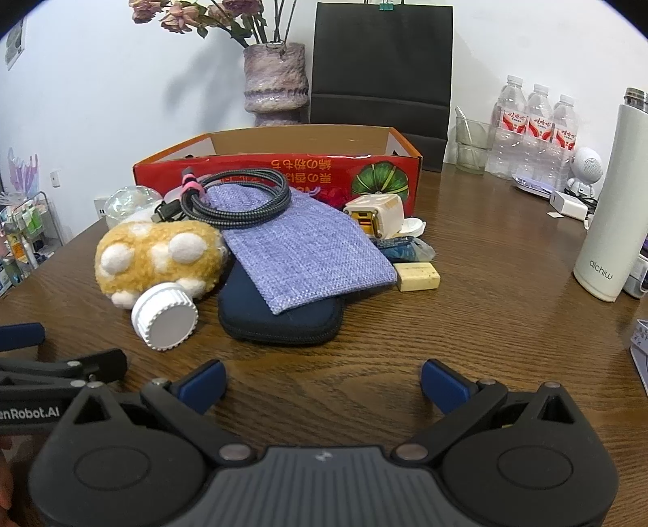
Comparing point <477, 399> and point <344, 125>, the smaller distance from the camera belongs to point <477, 399>.
Point <91, 194> sits 93.6 centimeters from the camera.
distance from point <456, 399> to point <506, 106> is roughly 60.3 centimeters
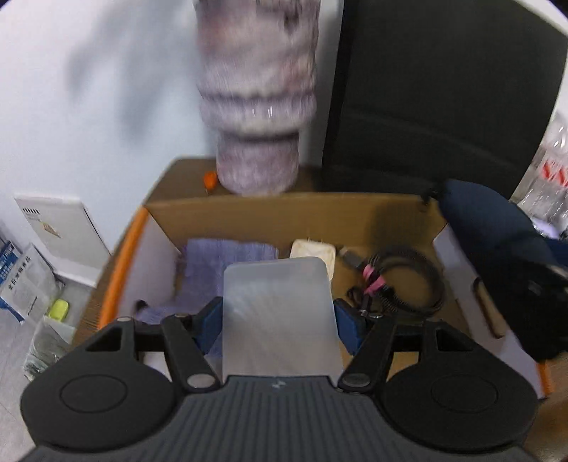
Comparing point <131, 211> and point <354, 31>, the smaller distance from the camera belongs to point <354, 31>.
Point <438, 360> sits 6.1 centimeters from the camera.
distance from point <255, 106> to point <367, 284> is roughly 19.6 centimeters
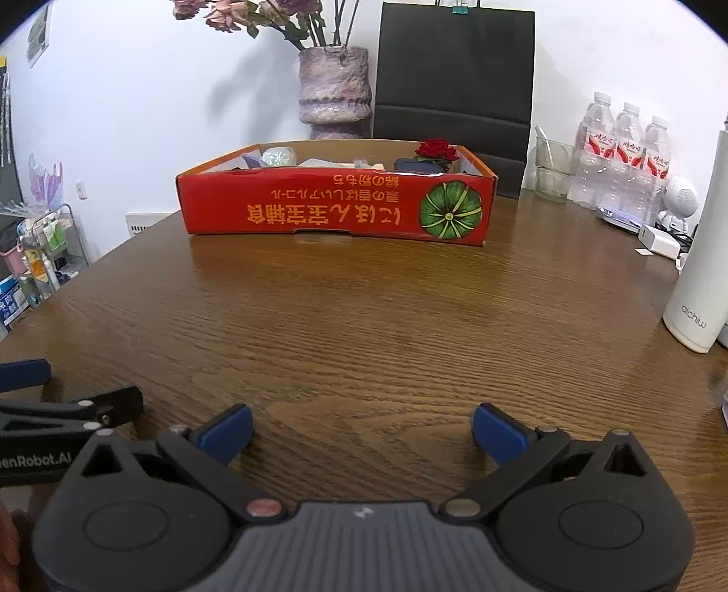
Comparing point <438, 419> and point <534, 164>, the smaller distance from the camera belongs to point <438, 419>.
Point <544, 415> sits 15.6 centimeters from the camera.
distance from point <534, 164> to point <324, 197> is roughly 45.6 centimeters
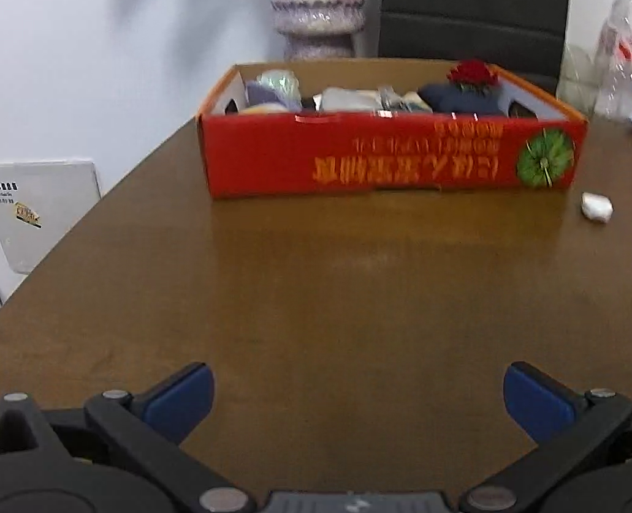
Comparing point <317, 78> and point <171, 330>, the smaller distance from the camera belongs to point <171, 330>.
Point <230, 293> sits 27.2 centimeters from the camera.
distance from point <317, 78> to point <230, 293> is roughly 34.9 centimeters
